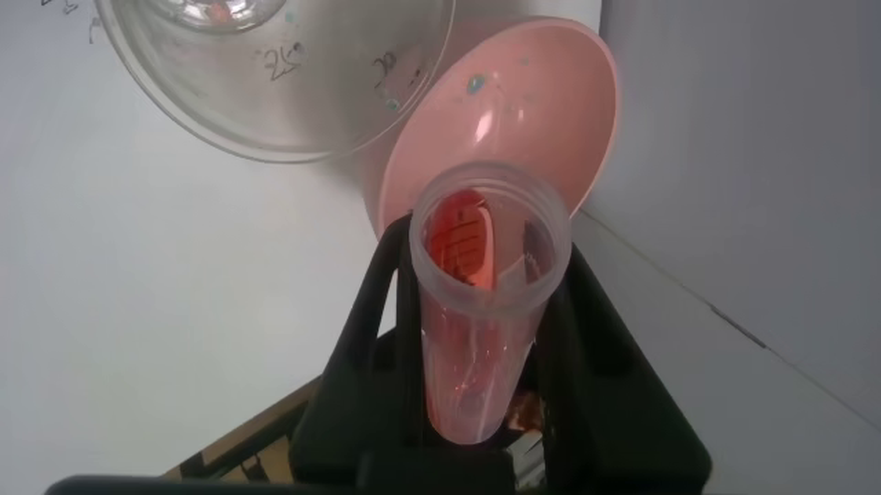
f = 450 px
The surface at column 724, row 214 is 12.4 centimetres above the work surface.
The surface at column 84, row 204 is 0.0 centimetres above the work surface.
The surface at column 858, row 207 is 18.1 centimetres above the work surface.
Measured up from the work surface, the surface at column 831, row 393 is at 23.5 centimetres.
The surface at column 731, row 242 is 13.6 centimetres above the work surface.
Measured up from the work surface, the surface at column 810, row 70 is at 13.2 centimetres.
